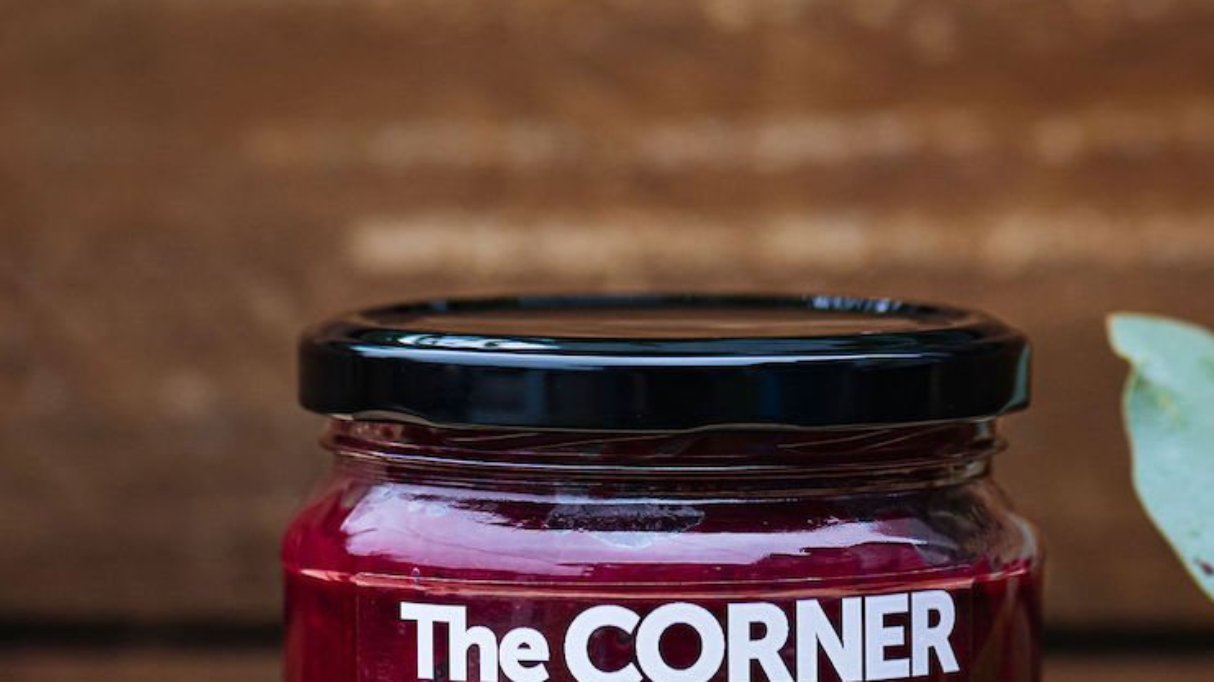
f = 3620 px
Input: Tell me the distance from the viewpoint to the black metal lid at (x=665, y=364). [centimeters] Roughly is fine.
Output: 40
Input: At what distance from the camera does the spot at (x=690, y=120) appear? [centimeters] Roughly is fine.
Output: 57
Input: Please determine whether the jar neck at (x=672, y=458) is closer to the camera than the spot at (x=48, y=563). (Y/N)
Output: Y
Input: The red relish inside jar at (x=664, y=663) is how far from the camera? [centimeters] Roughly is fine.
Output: 40
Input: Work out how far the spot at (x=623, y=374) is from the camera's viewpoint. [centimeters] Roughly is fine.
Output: 40
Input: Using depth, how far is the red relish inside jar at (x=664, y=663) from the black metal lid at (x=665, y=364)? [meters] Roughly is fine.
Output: 0.03
